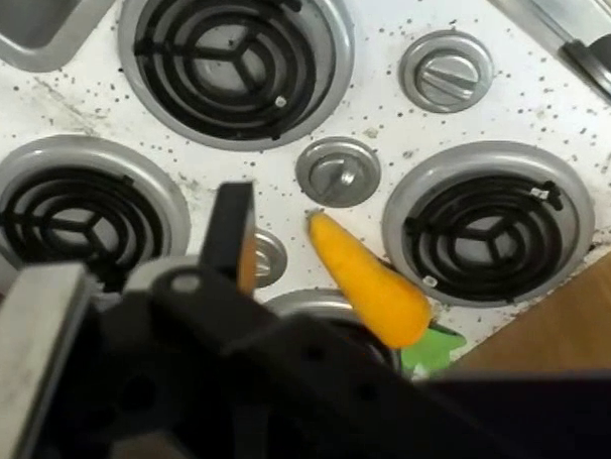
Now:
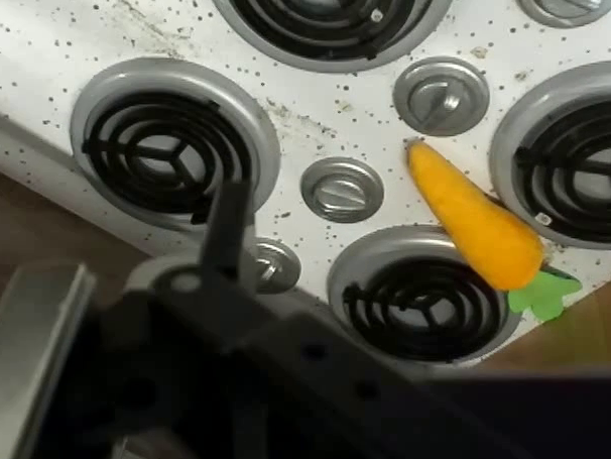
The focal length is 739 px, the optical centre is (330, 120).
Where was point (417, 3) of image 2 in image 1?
[317, 90]
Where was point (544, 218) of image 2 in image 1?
[431, 280]
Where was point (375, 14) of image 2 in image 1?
[279, 100]
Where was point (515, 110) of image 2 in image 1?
[404, 184]
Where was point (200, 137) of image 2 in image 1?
[114, 210]
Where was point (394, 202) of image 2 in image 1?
[297, 268]
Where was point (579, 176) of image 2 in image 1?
[459, 242]
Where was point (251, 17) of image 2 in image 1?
[165, 100]
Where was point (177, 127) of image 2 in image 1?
[92, 201]
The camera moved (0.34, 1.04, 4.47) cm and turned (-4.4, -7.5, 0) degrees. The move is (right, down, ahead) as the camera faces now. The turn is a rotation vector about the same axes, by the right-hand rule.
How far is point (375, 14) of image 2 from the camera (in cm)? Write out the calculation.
Match in image 1: (279, 100)
Lens distortion: small
Corrected for the turn = (279, 100) rotated by (4.4, 7.5, 0) degrees = (376, 43)
Shift in y = 43 - 14 = 29 px
Pixels from centre = 43 - 120 = -77 px
Depth = (focal length × move down - pixels from centre × move ahead) / shift = (739 × 1.04 - (-77) × 4.47) / 29 = (768.56 - (-344.19)) / 29 = 1112.75 / 29 = 38.4 cm
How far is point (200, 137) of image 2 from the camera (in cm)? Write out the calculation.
Match in image 1: (114, 210)
Lens distortion: small
Corrected for the turn = (114, 210) rotated by (4.4, 7.5, 0) degrees = (217, 151)
Shift in x = 217 - 200 = 17 px
Pixels from centre = 217 - 330 = -113 px
Depth = (focal length × move right - pixels from centre × move ahead) / shift = (739 × 0.34 - (-113) × 4.47) / 17 = (251.26 - (-505.11)) / 17 = 756.37 / 17 = 44.5 cm
